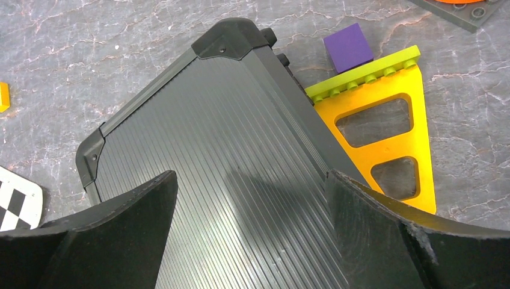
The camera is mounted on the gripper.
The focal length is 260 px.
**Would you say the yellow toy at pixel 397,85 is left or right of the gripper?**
I'm going with right.

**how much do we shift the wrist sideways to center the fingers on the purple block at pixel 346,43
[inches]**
3.3 inches right, roughly.

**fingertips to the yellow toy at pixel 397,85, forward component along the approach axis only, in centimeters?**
9.9 centimeters.

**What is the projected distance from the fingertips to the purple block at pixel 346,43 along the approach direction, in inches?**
It's 5.2 inches.

